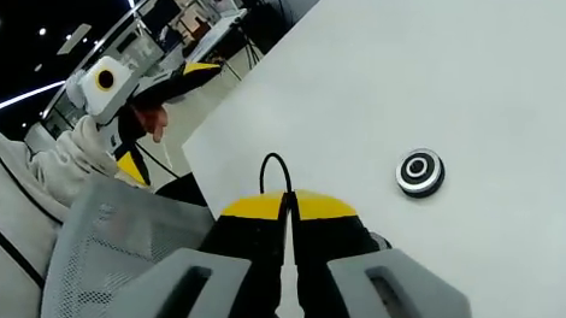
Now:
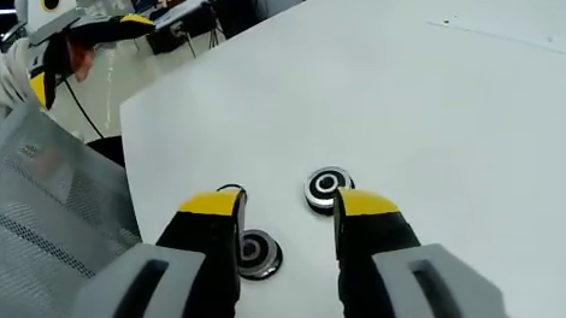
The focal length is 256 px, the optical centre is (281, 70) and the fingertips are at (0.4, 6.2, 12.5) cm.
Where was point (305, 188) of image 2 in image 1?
[396, 176]
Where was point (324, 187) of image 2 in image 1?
[415, 171]
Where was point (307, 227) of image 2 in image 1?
[407, 212]
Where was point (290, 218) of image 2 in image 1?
[387, 208]
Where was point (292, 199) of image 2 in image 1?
[384, 190]
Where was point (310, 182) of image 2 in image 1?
[400, 169]
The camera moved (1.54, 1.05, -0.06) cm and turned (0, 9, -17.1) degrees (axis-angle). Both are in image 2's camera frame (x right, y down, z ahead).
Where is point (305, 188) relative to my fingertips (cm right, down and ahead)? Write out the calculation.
Match in image 1: (396, 176)
Lens distortion: too large to triangulate
Depth by eye ≈ 20.2 cm
Right of the camera ≈ 2.0 cm
Down from the camera ≈ 10.1 cm
Offset = (right, down, depth) - fingertips = (2.0, 10.1, 20.2) - (0.4, 6.2, 12.5) = (1.6, 3.9, 7.7) cm
Is that point where the fingertips would close? no
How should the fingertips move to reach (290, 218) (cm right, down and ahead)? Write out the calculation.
Match in image 1: (387, 208)
Lens distortion: too large to triangulate
Depth by eye ≈ 19.7 cm
Right of the camera ≈ 0.8 cm
Down from the camera ≈ 13.0 cm
Offset = (right, down, depth) - fingertips = (0.8, 13.0, 19.7) - (0.4, 6.2, 12.5) = (0.4, 6.8, 7.2) cm
Is that point where the fingertips would close? no
